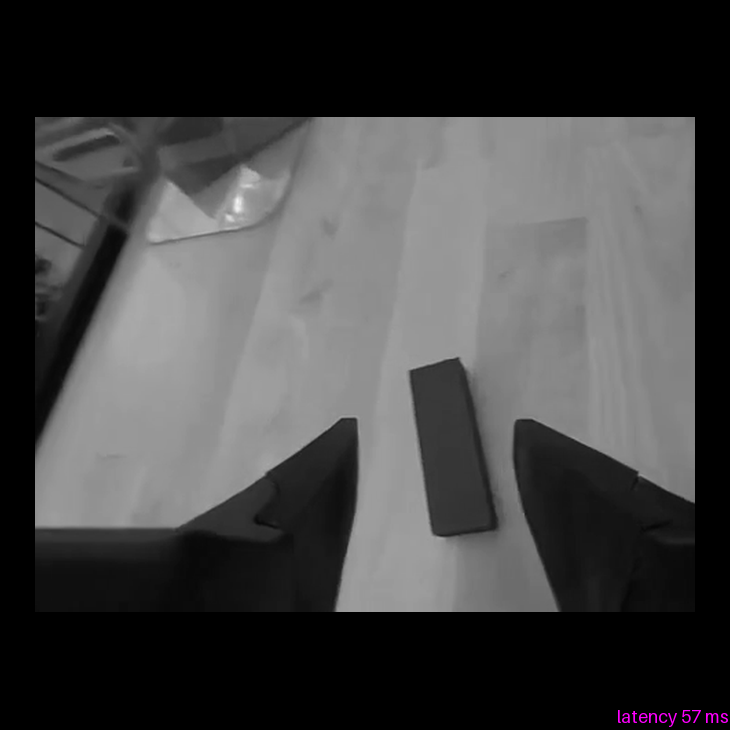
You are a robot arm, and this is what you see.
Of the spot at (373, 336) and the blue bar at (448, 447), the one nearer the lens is the blue bar at (448, 447).
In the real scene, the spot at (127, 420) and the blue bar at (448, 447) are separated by 22 cm, point to point.
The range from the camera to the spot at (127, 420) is 29 cm.
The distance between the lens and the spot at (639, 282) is 19 cm.
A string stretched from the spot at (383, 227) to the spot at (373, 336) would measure 7 cm.
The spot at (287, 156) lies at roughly 33 cm from the camera.
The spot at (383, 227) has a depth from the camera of 26 cm.
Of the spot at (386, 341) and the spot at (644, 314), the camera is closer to the spot at (644, 314).
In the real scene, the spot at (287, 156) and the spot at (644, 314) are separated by 27 cm, point to point.
